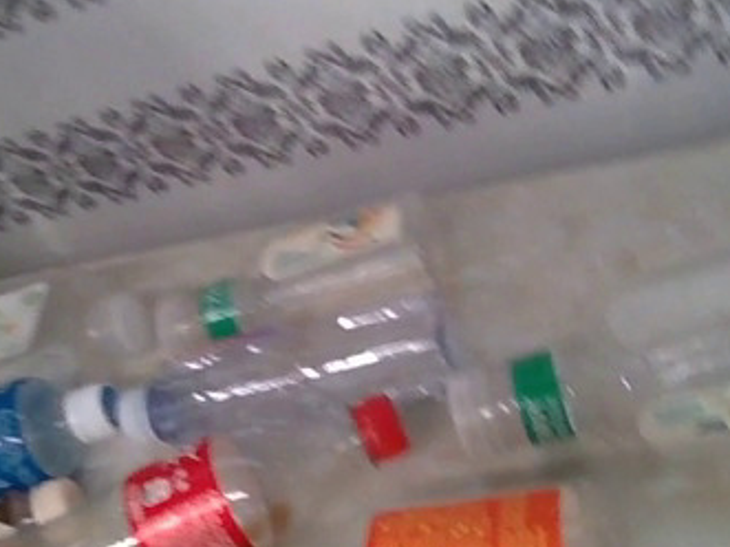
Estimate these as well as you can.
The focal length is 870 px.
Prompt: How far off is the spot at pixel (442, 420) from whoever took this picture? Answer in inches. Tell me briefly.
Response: About 16.8 in.

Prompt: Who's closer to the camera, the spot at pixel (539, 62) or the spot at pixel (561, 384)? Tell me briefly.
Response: The spot at pixel (561, 384), it seems.

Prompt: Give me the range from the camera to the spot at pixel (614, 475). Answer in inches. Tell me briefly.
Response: About 14.6 in from the camera.

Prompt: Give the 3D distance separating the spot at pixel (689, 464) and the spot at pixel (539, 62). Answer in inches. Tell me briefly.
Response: approx 9.4 in

